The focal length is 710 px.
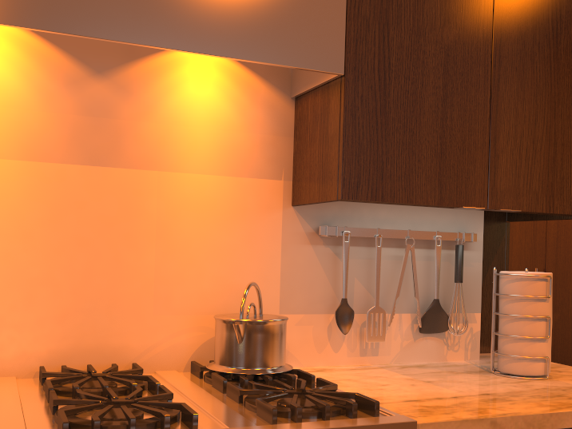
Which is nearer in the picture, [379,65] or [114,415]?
[114,415]

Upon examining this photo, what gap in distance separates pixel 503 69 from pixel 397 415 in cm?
102

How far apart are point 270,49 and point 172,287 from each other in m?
0.66

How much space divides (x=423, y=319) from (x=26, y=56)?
4.29 feet

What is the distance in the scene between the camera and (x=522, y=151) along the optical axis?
195 centimetres

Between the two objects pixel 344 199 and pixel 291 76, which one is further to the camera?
pixel 291 76

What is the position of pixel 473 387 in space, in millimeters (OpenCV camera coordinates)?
(475, 437, 1764)

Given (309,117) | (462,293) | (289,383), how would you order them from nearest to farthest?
(289,383) → (309,117) → (462,293)

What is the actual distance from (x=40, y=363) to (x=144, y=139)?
0.62m

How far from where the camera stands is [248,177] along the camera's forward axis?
77.2 inches

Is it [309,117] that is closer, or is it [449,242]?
[309,117]

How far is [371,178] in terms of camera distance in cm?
176

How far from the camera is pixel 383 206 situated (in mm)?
2121

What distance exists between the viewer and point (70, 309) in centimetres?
177

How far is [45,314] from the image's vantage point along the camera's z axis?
174cm

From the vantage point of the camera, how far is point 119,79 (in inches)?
72.4

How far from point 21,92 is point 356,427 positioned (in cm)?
113

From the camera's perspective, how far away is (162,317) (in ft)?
6.09

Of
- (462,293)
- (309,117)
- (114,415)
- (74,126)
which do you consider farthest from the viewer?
(462,293)

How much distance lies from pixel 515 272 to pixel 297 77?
0.81m

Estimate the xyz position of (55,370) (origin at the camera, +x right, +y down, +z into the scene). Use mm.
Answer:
(-569, 385, 1748)

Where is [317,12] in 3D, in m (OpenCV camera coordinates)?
(0.08, -0.48, 1.72)

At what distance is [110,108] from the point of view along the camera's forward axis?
1.83 metres
